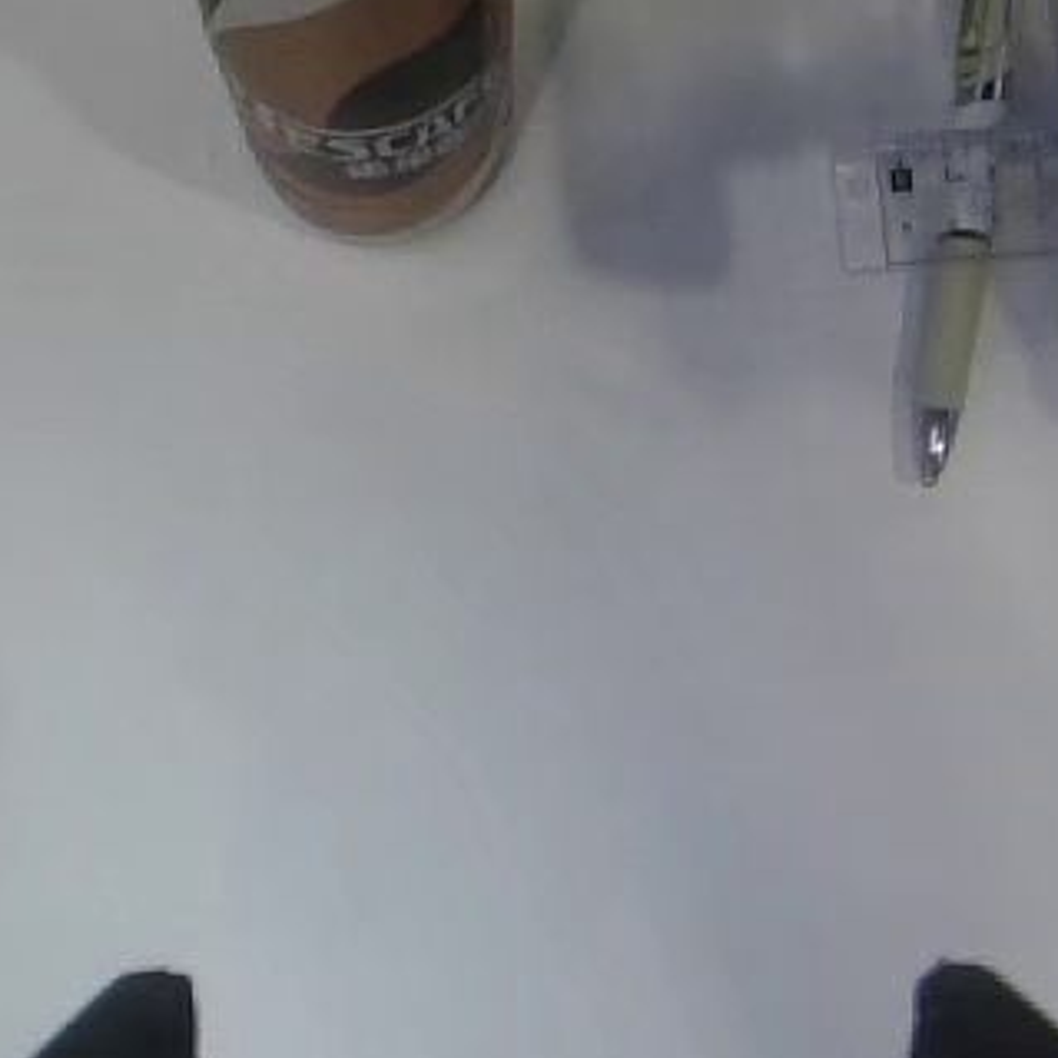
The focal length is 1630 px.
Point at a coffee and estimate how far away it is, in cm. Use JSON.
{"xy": [359, 51], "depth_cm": 27.5}
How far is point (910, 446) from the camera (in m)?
0.362
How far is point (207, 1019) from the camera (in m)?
0.350
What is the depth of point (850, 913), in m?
0.353
